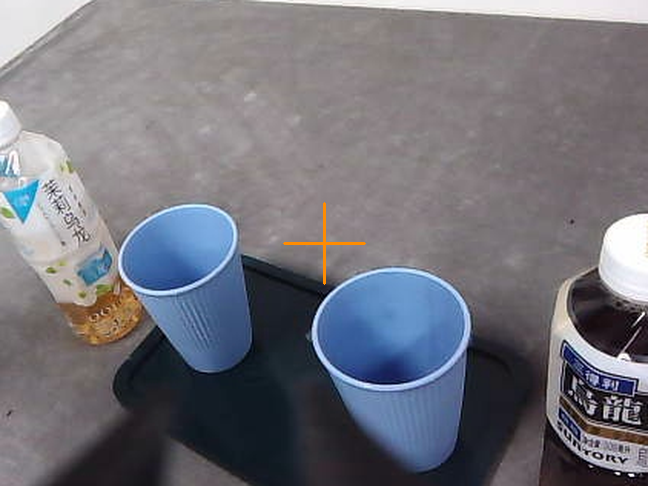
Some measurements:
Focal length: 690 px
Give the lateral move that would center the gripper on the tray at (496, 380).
right 17.2 cm

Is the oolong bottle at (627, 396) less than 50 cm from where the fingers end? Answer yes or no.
yes

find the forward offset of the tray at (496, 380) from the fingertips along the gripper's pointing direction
~28.3 cm

